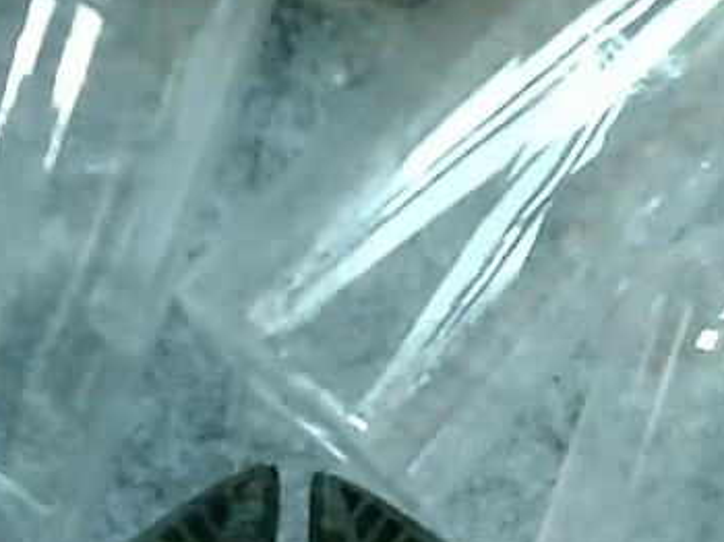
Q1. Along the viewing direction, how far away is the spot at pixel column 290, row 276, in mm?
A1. approx. 136mm

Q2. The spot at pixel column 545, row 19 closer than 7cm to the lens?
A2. no

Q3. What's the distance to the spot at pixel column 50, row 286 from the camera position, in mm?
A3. approx. 132mm

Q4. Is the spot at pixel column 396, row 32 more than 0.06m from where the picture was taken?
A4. yes

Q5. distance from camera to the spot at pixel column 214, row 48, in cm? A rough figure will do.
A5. approx. 14cm

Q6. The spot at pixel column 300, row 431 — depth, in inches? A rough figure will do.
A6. approx. 5in

